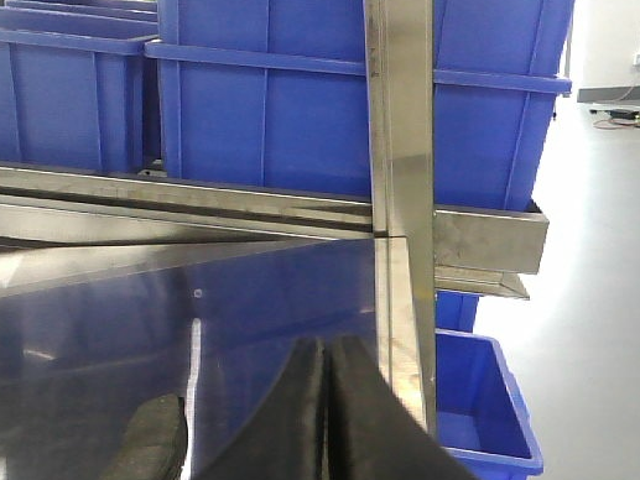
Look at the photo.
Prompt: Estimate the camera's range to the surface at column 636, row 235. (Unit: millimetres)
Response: about 2623 mm

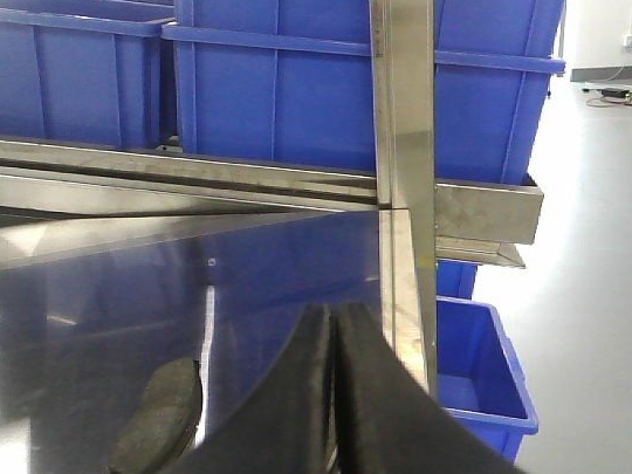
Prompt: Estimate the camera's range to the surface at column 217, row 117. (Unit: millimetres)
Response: about 728 mm

